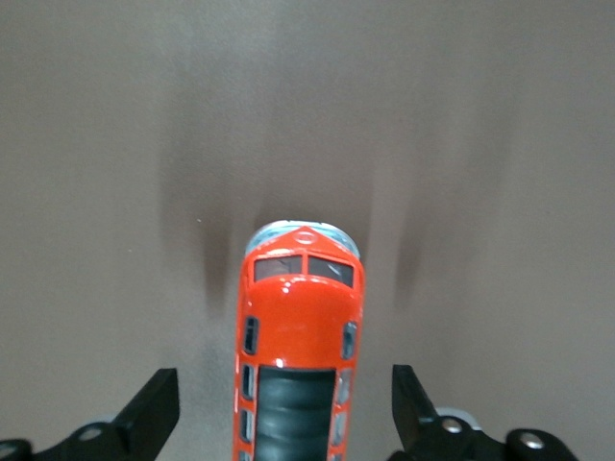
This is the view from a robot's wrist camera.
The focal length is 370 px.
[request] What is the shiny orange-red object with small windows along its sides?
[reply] A toy vehicle, like a bus
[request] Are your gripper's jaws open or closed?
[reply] Open
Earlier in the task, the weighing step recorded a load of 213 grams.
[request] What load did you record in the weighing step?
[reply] The recorded load was 213 grams.
[request] Out of the spot at (160, 126) and the spot at (348, 443), which is closer in?
[reply] spot at (160, 126)
[request] What distance separates the spot at (49, 327) from the camera (m)? Number only.
[reply] 0.179
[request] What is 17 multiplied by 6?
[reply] 102
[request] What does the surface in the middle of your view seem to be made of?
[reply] Smooth, slightly glossy grey material
[request] I want to know how far the spot at (167, 70) is from the camera. Use m. Number only.
[reply] 0.157
[request] Which of the spot at (596, 291) and the bus at (299, 318) is the camera farther from?
[reply] spot at (596, 291)
